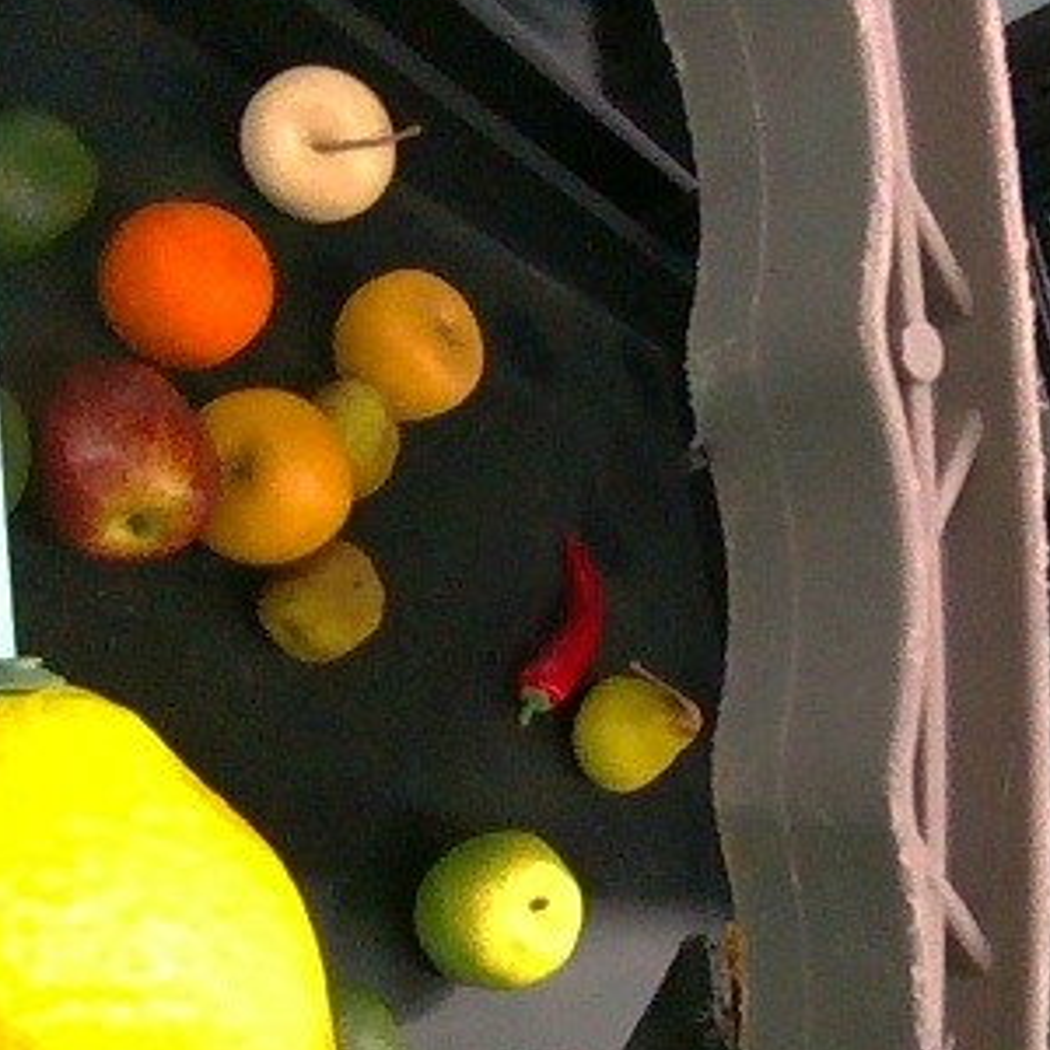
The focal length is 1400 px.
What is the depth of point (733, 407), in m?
0.07
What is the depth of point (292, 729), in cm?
67.1
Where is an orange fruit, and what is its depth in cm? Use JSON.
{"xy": [187, 285], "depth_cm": 62.2}
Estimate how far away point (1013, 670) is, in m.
0.07
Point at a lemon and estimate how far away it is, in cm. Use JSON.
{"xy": [320, 603], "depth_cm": 66.5}
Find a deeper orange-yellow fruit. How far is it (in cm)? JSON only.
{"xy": [288, 477], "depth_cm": 63.1}
